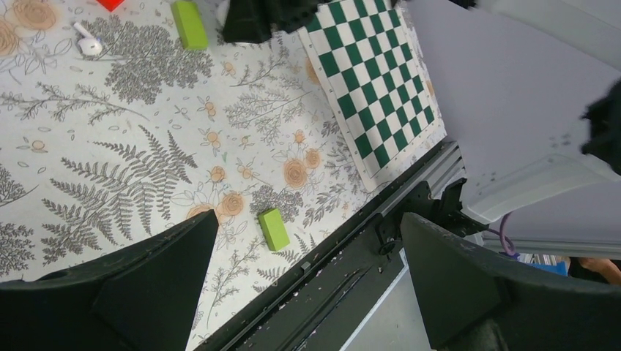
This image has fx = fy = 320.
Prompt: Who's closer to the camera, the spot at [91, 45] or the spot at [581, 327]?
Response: The spot at [581, 327].

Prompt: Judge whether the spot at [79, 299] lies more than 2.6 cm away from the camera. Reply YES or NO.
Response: YES.

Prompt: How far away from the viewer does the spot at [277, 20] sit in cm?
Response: 31.6 cm.

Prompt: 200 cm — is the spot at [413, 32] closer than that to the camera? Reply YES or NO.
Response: YES.

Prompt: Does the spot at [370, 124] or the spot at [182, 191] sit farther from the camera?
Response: The spot at [370, 124].

